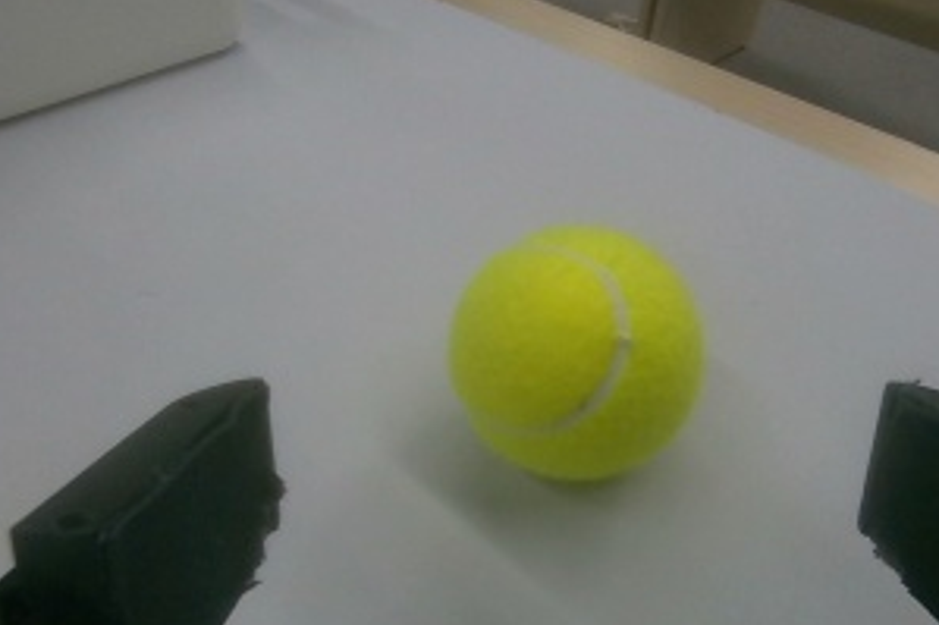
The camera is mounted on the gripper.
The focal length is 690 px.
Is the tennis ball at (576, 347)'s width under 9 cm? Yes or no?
yes
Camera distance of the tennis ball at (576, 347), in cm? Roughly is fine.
15 cm
